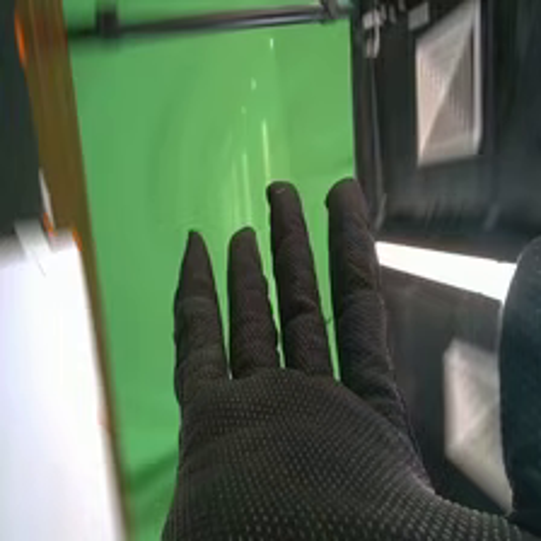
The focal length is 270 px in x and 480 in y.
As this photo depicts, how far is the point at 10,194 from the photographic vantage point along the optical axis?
0.268 meters

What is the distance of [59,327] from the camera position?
34.7 centimetres

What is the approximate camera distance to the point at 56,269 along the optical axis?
358 mm

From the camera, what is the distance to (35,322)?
292 millimetres

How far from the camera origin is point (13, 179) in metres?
0.275
